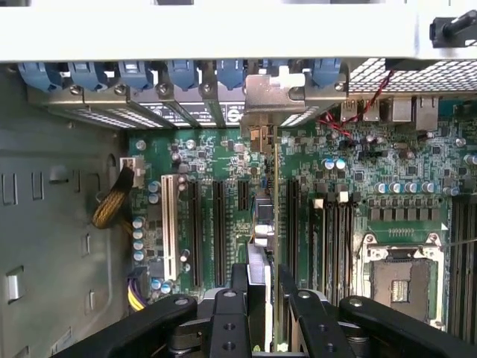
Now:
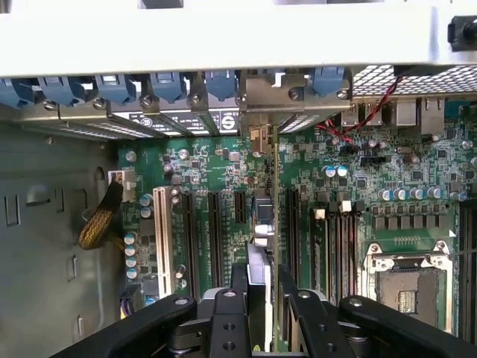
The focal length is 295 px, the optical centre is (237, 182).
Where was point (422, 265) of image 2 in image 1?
[415, 255]
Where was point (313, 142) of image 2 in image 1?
[314, 136]
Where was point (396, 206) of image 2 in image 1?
[391, 199]
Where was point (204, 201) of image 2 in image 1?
[209, 189]
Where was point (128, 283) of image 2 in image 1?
[135, 265]
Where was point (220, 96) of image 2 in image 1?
[229, 85]
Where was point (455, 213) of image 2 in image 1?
[447, 207]
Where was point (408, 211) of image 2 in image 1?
[403, 204]
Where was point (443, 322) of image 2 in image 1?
[433, 311]
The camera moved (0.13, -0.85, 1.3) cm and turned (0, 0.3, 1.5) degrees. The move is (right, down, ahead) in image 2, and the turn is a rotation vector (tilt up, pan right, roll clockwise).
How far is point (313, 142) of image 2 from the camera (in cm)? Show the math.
Same point in image 1: (314, 136)
Lens distortion: small
Without the rotation = (314, 136) rotated by (0, -0.3, -1.5) degrees = (311, 134)
Shift in y = 134 - 142 = -8 px, too small to triangulate
Depth: about 23.3 cm
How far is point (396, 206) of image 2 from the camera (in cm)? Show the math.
Same point in image 1: (391, 199)
Lens distortion: small
Without the rotation = (391, 199) rotated by (0, -0.3, -1.5) degrees = (389, 195)
Shift in y = 195 - 206 = -11 px
Pixels from centre = 195 - 182 = 13 px
Depth = (focal length * move down - pixels from centre * move ahead) / shift = (295 * (-0.85) - 13 * 1.3) / (-11) = (-250.75 - 16.9) / (-11) = -267.65 / (-11) = 24.3 cm
